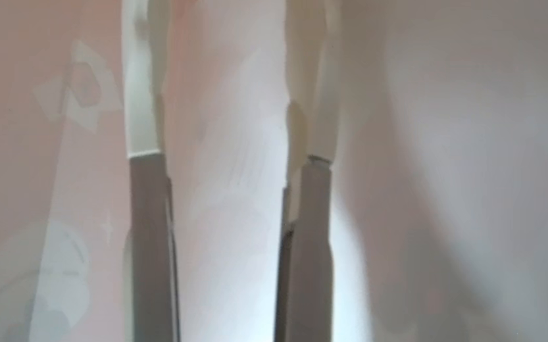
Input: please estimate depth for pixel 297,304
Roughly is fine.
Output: 85 millimeters
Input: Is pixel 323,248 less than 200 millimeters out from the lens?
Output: Yes
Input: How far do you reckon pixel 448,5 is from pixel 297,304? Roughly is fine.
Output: 70 millimeters
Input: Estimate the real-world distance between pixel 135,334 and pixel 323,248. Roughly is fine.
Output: 40 millimeters
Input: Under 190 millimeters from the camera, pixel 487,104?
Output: Yes
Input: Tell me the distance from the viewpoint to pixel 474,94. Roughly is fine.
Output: 98 millimeters
